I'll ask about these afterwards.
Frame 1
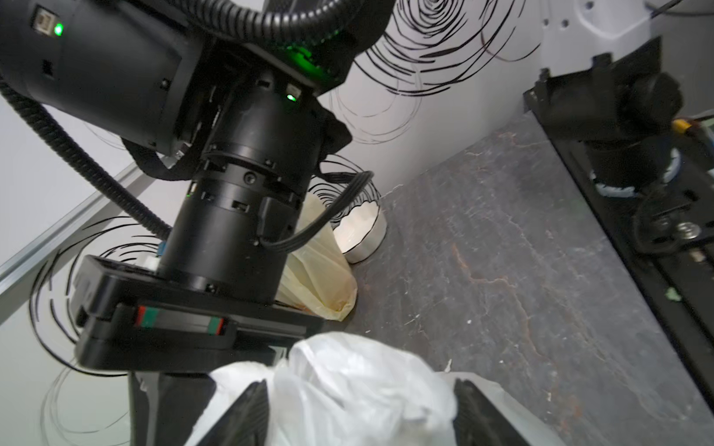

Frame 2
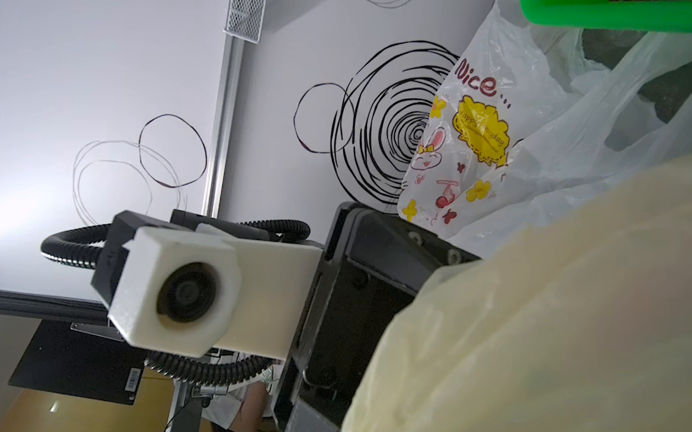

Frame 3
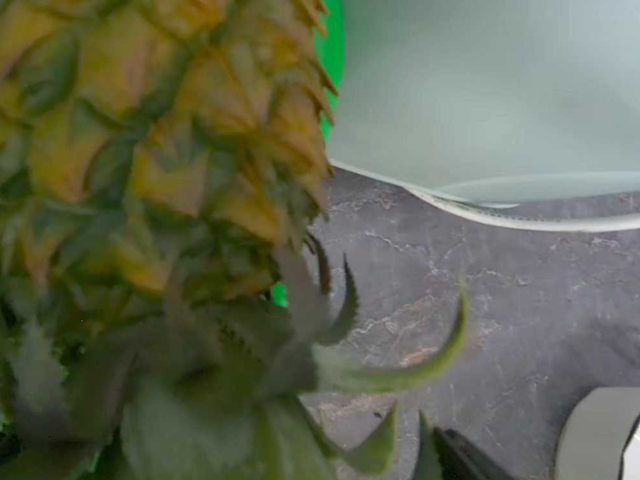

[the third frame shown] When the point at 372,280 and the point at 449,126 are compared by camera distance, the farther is the point at 372,280.
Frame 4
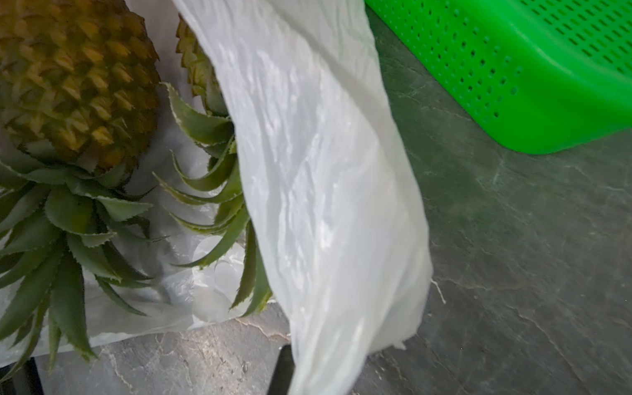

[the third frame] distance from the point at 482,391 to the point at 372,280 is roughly 11.6cm
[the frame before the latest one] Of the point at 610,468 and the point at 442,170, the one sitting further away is the point at 610,468.
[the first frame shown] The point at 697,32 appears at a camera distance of 38.6cm.
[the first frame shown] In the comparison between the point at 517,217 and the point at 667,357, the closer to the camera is the point at 667,357.
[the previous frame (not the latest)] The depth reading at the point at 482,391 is 33.2cm.
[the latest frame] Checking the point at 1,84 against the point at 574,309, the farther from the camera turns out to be the point at 574,309.
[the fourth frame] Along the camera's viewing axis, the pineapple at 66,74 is 13.9cm out.
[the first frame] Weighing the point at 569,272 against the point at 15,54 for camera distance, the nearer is the point at 15,54.
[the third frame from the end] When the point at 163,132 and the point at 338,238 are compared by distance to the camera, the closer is the point at 338,238.
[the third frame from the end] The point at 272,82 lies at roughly 66.4cm from the camera.
